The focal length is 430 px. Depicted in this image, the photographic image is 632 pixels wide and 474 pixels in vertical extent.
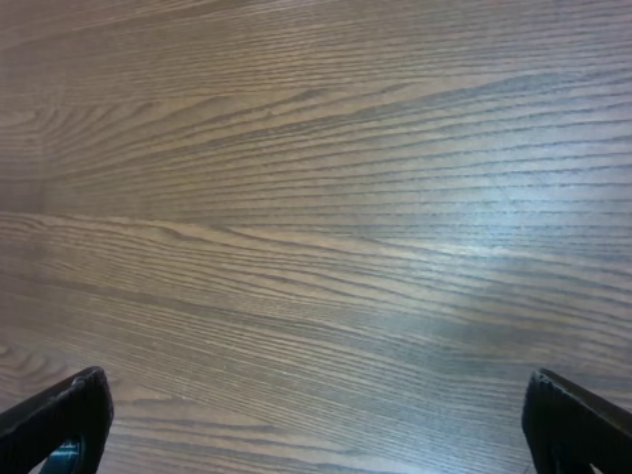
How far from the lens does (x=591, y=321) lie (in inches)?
10.61

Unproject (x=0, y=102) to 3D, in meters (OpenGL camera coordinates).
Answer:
(-0.398, 0.170, -0.532)

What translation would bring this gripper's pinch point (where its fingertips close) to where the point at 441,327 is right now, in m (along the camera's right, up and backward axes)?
(0.091, -0.030, -0.211)

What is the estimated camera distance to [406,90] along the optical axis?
1.064 feet

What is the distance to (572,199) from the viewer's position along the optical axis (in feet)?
0.908

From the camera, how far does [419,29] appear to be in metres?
0.322

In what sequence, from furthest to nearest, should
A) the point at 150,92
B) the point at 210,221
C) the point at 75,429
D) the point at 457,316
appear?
1. the point at 150,92
2. the point at 210,221
3. the point at 457,316
4. the point at 75,429

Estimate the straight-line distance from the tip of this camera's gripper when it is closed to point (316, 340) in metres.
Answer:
0.255

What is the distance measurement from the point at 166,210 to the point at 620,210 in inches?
14.48

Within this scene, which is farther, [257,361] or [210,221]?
[210,221]

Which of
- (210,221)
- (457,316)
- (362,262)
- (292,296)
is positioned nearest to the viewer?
(457,316)

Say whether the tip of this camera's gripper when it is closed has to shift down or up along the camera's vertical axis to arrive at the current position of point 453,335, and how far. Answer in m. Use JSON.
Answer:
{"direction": "down", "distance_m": 0.035}

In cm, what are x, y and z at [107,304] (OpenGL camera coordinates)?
(-21.7, -7.0, -44.2)

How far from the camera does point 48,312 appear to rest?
1.569 feet

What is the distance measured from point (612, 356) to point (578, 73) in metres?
0.183

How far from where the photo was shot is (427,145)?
0.316 metres

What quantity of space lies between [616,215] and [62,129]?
1.756 feet

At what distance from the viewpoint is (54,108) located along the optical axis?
48.9 centimetres

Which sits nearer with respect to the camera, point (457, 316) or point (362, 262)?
point (457, 316)

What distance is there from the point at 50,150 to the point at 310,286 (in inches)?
14.20

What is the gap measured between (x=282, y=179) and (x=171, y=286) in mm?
152

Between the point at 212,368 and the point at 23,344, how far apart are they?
0.893 ft

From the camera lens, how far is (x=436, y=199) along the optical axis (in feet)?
1.023

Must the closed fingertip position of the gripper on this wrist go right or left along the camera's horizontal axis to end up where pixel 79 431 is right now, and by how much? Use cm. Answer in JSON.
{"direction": "left", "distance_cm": 4.6}

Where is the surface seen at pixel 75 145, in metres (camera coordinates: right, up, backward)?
(-0.268, 0.102, -0.471)

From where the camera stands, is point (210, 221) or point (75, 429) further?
point (210, 221)

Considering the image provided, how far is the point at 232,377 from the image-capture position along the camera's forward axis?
0.376 metres
